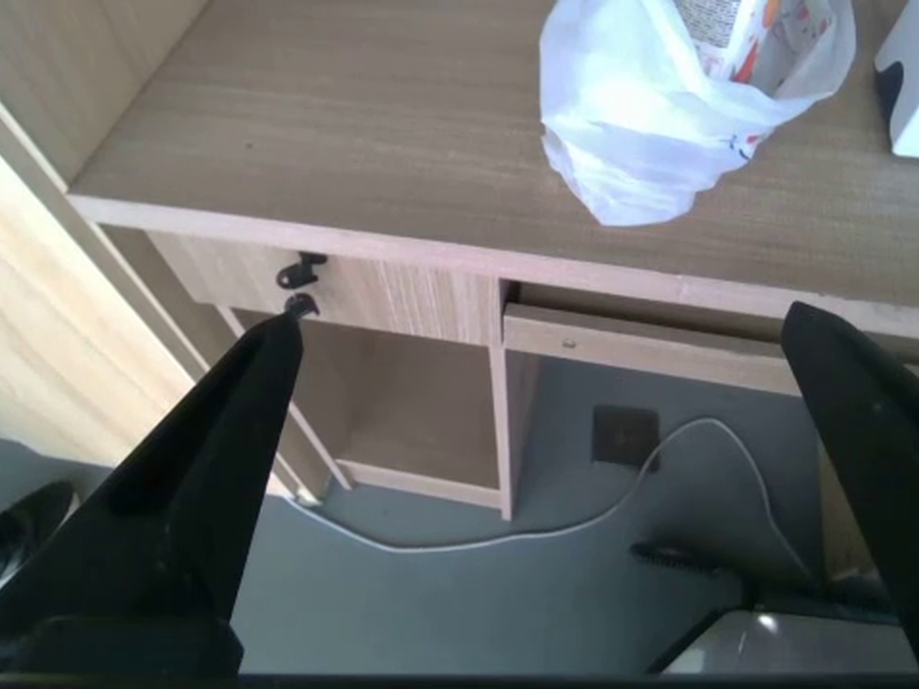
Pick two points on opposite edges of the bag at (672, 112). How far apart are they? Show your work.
Physical size ≈ 15.1 cm
Edges: (542, 112), (803, 112)
Apparent size = 803 - 542 = 261 px
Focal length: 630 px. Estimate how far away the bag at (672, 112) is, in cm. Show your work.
Depth = focal length × physical size / apparent size = 630 × 15.1 / 261 = 36.4 cm
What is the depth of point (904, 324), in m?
0.396
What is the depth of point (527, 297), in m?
0.524
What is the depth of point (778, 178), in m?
0.445
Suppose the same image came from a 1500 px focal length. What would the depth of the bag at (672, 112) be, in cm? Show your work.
Depth = focal length × physical size / apparent size = 1500 × 15.1 / 261 = 86.8 cm
